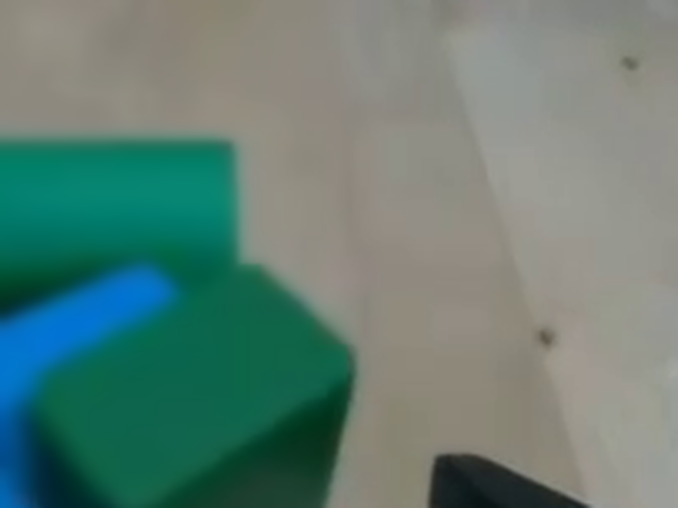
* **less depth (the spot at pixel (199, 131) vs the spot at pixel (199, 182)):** spot at pixel (199, 182)
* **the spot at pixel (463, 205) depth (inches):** 8.4
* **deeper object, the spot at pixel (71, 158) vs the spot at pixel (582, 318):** spot at pixel (582, 318)
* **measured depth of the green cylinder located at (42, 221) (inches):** 6.3
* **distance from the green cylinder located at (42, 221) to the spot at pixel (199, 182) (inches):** 1.0
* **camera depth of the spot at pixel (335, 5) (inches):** 10.1
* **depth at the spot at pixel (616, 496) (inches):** 6.7
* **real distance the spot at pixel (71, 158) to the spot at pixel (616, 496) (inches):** 3.8
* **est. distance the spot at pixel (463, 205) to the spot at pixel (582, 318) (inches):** 1.2
